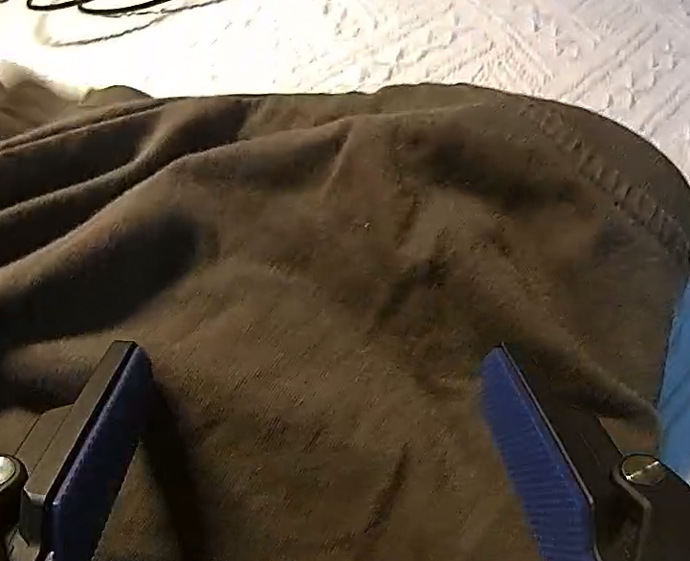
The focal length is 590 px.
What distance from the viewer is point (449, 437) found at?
4.80 inches

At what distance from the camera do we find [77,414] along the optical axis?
8.7 centimetres

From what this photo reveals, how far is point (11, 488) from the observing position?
6.9 cm

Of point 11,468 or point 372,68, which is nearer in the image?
point 11,468

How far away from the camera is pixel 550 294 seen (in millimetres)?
126

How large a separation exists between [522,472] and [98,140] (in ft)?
0.432

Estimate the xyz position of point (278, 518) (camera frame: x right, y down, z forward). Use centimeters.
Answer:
(-1.3, 5.0, 11.5)

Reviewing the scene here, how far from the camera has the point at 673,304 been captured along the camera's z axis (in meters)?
0.127

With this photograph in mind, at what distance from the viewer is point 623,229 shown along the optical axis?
127 millimetres

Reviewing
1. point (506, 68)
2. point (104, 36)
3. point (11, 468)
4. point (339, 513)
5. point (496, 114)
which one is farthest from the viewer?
point (104, 36)

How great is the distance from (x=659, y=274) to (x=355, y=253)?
7.3 cm

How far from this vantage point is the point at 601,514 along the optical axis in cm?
7.1

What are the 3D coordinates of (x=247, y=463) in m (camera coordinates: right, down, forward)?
(-0.020, 0.039, 0.118)

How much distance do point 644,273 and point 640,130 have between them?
0.272 feet

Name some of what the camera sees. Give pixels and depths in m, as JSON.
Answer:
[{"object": "garment", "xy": [323, 235], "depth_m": 0.136}]

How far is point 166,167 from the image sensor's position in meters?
0.143

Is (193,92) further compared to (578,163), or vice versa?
(193,92)

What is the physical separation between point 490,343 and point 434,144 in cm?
4.9
